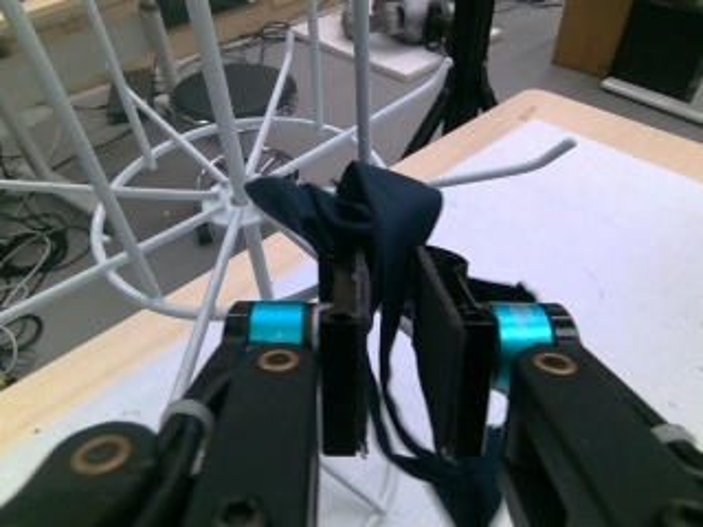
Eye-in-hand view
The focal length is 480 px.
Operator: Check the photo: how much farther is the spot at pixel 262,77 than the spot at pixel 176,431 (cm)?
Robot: 115.0 cm
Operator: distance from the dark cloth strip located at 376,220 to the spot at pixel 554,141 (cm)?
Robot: 51.0 cm
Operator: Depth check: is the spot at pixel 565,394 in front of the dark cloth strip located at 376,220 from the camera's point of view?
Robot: yes
